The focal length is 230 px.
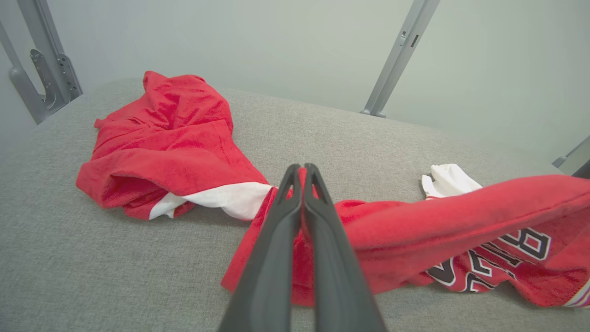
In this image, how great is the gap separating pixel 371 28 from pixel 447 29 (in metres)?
0.228

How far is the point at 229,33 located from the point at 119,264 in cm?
63.0

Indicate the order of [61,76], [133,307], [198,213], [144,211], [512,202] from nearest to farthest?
1. [512,202]
2. [133,307]
3. [144,211]
4. [198,213]
5. [61,76]

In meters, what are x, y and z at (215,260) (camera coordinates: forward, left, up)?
(0.197, 0.070, -0.090)

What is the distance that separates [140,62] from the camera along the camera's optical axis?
2.192ft

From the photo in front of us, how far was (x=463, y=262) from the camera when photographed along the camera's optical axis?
216 mm

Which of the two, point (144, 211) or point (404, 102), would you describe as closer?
point (144, 211)

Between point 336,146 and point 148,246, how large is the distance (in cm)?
26.7

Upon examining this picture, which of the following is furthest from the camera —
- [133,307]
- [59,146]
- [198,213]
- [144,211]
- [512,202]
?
[59,146]

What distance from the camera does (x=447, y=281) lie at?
0.209 m

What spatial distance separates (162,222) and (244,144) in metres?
0.139

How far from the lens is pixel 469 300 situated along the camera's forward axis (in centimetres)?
21.8

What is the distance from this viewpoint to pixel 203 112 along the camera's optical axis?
272mm

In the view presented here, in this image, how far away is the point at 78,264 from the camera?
0.567 ft

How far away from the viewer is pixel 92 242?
0.186 meters

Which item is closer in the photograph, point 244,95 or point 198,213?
point 198,213

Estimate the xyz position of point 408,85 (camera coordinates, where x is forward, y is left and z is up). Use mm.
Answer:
(750, -385, 250)

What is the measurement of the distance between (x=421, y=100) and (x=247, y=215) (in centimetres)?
80.3

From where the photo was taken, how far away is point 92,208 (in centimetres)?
20.6

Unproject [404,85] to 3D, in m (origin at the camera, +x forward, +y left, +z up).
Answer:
(0.752, -0.373, 0.247)

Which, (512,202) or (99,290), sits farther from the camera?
(99,290)

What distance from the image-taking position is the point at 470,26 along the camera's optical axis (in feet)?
2.077

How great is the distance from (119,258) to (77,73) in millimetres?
824
